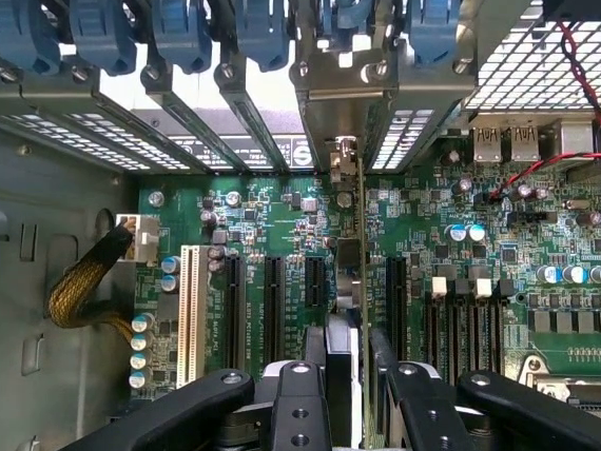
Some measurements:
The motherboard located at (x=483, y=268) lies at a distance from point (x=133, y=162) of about 177 mm.
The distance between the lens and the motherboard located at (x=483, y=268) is 203 mm.
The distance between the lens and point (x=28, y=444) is 158 mm.
